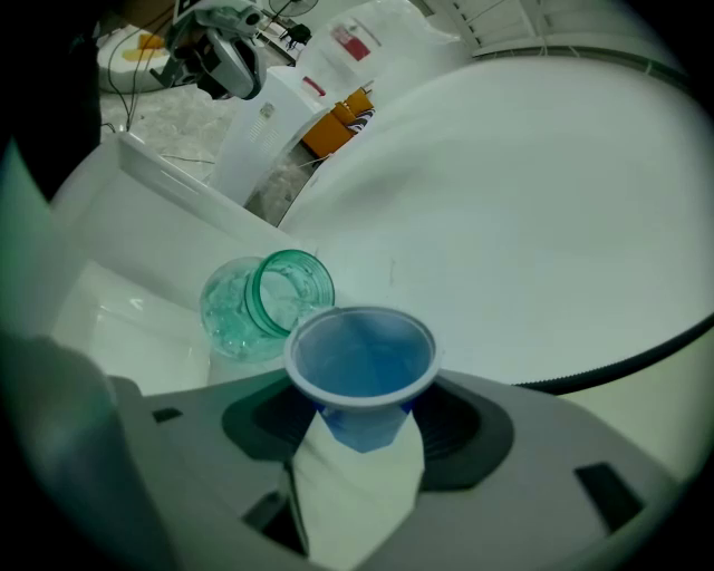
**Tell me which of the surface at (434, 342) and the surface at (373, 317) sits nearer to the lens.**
surface at (434, 342)

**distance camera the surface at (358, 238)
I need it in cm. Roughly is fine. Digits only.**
31

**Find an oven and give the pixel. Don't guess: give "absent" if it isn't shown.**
absent

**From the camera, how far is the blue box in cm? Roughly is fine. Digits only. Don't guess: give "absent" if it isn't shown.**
absent

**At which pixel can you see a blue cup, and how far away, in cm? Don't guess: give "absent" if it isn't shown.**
(360, 360), 10 cm

